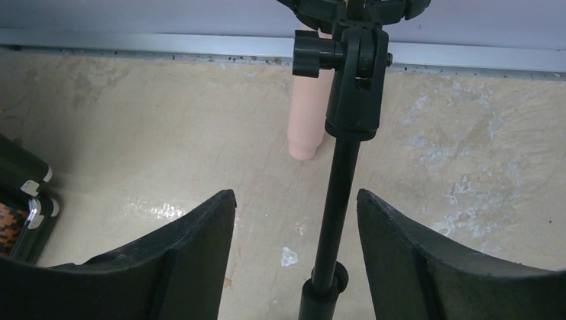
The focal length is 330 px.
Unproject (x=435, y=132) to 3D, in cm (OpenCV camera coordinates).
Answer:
(13.6, -2.4, 28.8)

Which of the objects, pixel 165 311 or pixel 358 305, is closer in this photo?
pixel 165 311

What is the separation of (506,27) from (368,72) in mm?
228

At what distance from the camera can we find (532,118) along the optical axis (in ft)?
0.896

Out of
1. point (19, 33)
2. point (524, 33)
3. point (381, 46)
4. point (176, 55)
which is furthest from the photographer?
point (19, 33)

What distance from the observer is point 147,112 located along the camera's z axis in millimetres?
348

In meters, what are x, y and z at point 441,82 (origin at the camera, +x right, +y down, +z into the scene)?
(0.143, -0.070, 0.291)

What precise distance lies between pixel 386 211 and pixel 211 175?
240mm

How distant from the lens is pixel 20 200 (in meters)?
0.325

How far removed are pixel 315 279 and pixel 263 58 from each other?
0.234 metres

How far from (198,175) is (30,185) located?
0.146 m

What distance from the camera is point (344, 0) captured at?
134 mm

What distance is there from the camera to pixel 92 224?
0.348 metres

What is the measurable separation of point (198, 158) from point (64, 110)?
17.0cm

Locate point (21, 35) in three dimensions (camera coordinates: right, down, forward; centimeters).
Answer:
(-31.4, -14.9, 40.6)

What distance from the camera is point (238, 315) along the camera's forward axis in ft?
1.009

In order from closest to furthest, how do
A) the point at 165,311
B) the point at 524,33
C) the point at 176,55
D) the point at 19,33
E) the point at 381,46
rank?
the point at 165,311 < the point at 381,46 < the point at 524,33 < the point at 176,55 < the point at 19,33

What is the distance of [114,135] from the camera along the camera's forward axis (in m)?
0.354

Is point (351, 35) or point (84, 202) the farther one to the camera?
point (84, 202)

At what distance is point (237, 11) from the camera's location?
0.308 metres

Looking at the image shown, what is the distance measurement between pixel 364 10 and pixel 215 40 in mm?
247

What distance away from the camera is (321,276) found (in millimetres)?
164

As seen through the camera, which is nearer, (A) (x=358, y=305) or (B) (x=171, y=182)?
(A) (x=358, y=305)
